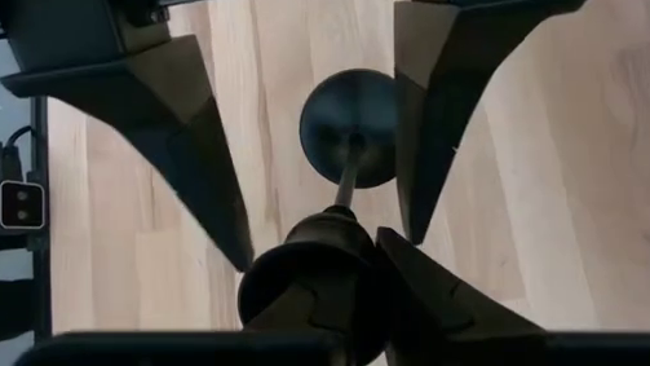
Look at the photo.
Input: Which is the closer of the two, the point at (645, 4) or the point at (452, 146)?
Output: point at (452, 146)
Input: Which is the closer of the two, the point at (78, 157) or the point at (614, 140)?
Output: point at (614, 140)
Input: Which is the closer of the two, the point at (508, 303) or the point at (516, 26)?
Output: point at (516, 26)
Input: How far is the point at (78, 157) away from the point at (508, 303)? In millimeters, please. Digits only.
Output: 417
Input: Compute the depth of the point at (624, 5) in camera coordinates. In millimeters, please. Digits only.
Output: 344
